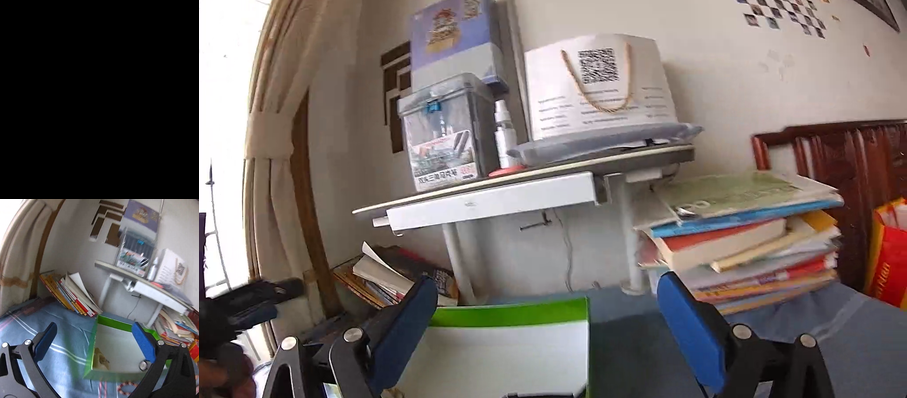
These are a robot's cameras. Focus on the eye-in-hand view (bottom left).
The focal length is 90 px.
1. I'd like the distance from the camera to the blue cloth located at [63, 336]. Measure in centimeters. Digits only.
26
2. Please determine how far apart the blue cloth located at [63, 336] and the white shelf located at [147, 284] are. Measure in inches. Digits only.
11
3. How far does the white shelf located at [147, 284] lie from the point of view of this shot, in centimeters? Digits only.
23
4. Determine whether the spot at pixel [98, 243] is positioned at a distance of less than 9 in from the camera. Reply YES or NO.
NO
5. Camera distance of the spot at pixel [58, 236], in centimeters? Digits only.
35
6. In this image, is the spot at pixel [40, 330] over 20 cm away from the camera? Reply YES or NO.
YES
